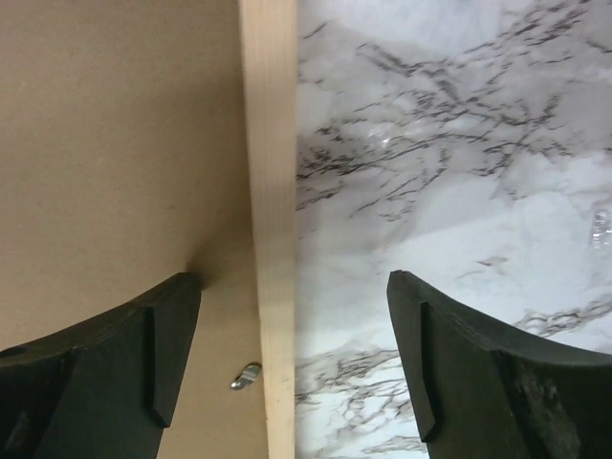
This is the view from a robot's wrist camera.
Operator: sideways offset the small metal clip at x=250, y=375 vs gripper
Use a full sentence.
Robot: For the fingers to line up with the small metal clip at x=250, y=375, the hand should shift 2.4 centimetres to the left.
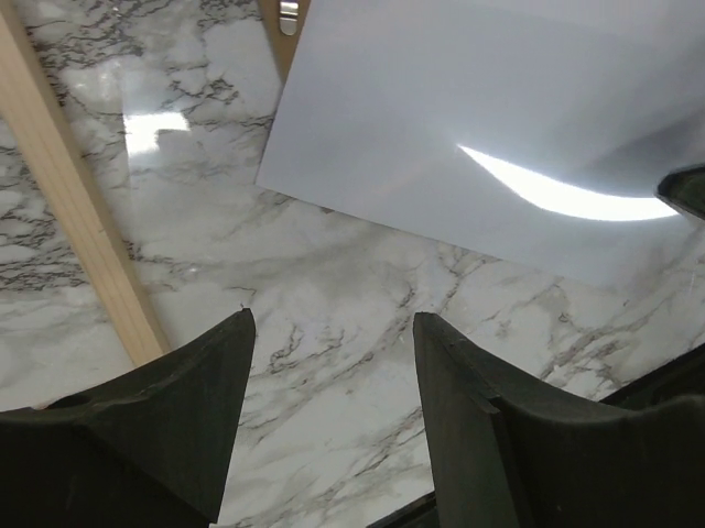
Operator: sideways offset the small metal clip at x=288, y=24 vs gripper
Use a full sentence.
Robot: For the fingers to line up with the small metal clip at x=288, y=24, the hand should shift 2.4 centimetres to the left.
